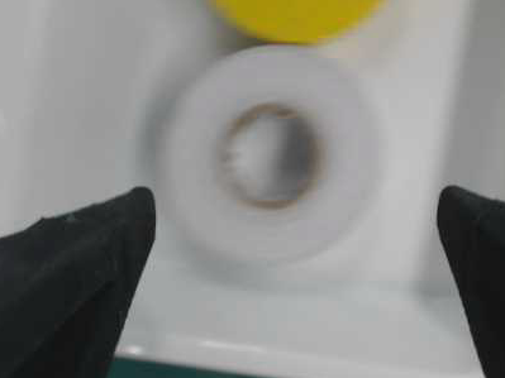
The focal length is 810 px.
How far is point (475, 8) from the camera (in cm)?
29.1
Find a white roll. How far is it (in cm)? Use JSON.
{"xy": [253, 214], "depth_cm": 27.9}
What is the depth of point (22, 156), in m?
0.301
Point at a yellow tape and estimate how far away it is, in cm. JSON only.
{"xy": [274, 9], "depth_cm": 27.6}
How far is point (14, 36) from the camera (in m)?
0.294
